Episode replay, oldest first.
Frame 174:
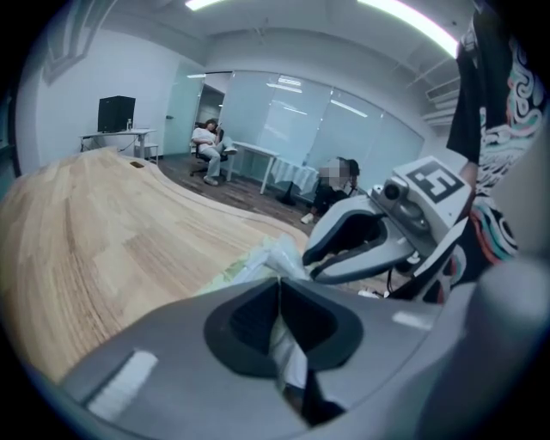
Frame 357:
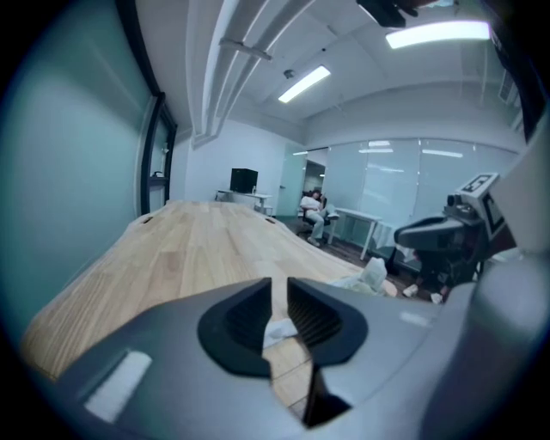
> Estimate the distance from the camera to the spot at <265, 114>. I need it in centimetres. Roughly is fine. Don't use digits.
three hundred twenty-one centimetres
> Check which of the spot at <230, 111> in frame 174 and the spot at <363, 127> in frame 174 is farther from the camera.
the spot at <230, 111> in frame 174
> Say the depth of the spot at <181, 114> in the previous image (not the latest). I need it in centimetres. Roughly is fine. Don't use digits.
two hundred twenty-nine centimetres
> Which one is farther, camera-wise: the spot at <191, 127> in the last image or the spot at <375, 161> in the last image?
the spot at <375, 161> in the last image
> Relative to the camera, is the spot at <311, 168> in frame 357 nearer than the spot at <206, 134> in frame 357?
nope
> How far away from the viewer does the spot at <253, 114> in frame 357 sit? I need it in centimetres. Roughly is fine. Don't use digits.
three hundred five centimetres
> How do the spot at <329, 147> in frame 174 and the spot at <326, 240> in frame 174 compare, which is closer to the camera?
the spot at <326, 240> in frame 174
